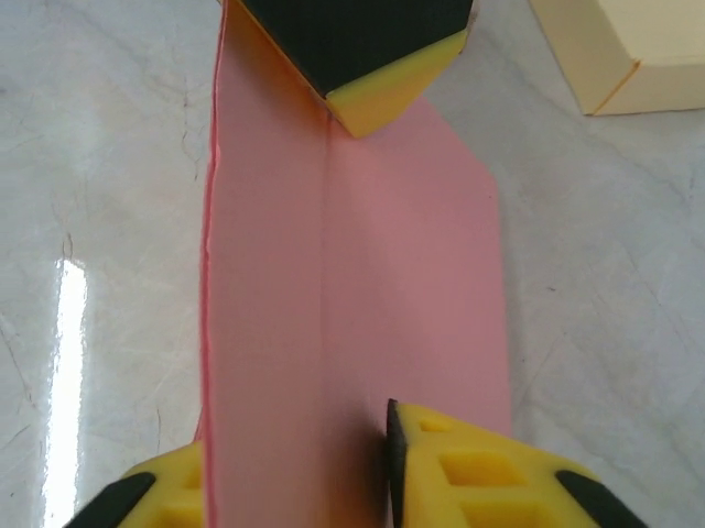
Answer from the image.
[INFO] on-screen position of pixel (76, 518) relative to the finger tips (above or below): below
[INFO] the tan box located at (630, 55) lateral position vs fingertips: 0.159 m to the right
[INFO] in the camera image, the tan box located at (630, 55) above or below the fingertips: above
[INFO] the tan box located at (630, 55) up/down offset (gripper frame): 0.072 m up
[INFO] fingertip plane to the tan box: 0.205 m
